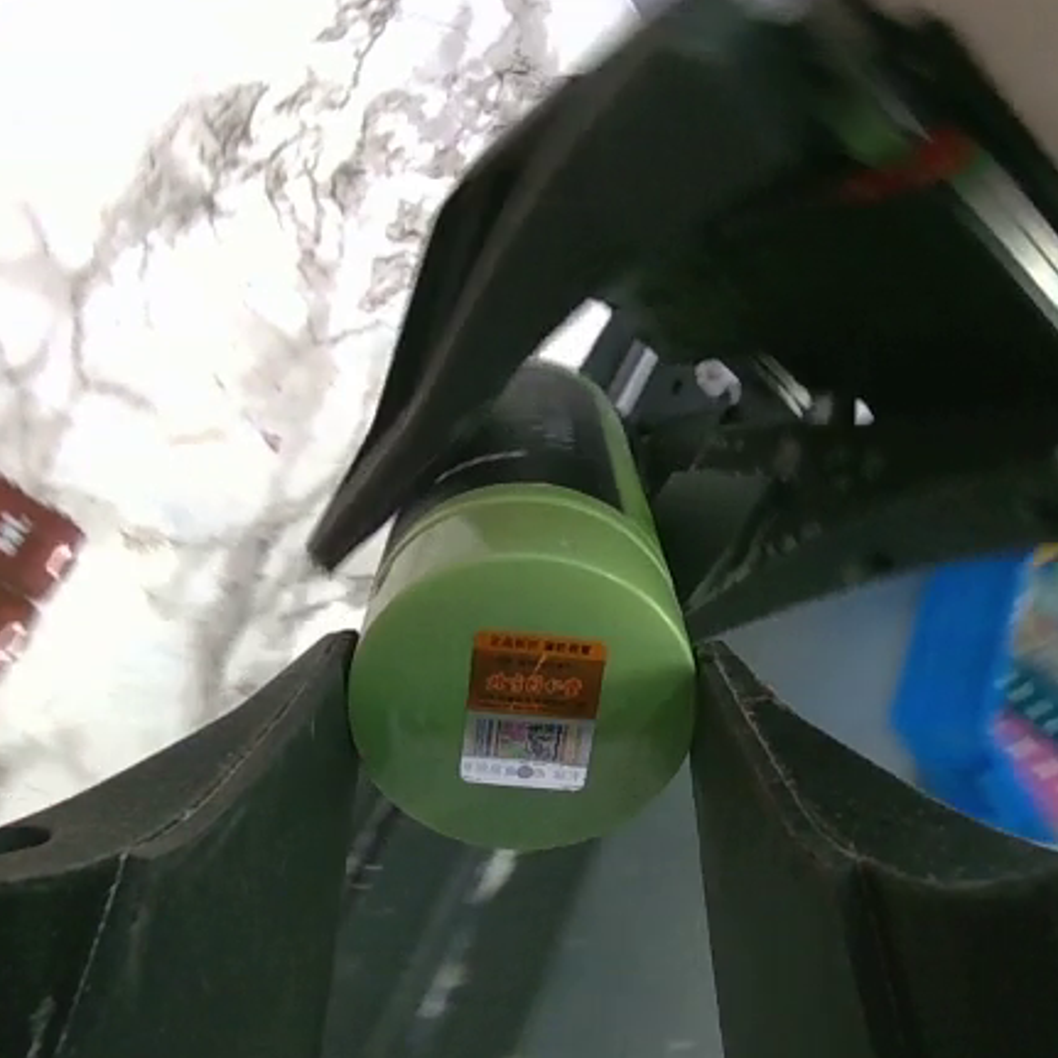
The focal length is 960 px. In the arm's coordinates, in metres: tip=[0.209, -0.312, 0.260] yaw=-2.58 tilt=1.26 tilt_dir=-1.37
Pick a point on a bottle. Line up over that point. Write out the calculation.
Bottle: pixel (521, 671)
Spot straight below the gripper: (527, 655)
Error right in the image ≈ -0.013 m
Error up in the image ≈ -0.004 m
Image right, in the arm's axes = (cos(yaw), sin(yaw)) = (cos(-2.58), sin(-2.58)) = (-0.846, -0.533)
Image up, in the arm's axes = (-sin(yaw), cos(yaw)) = (0.533, -0.846)
Move = error right × image right + error up × image up = -0.013 × (-0.846, -0.533) + (-0.004) × (0.533, -0.846) = (0.009, 0.010) m
Goal = tip + move = (0.209, -0.312) + (0.009, 0.010) = (0.218, -0.302) m
Distance to move = √(0.009² + 0.010²) = 0.013 m
Lined up before moving (within 0.02 m)? 0.013 < 0.02, so yes
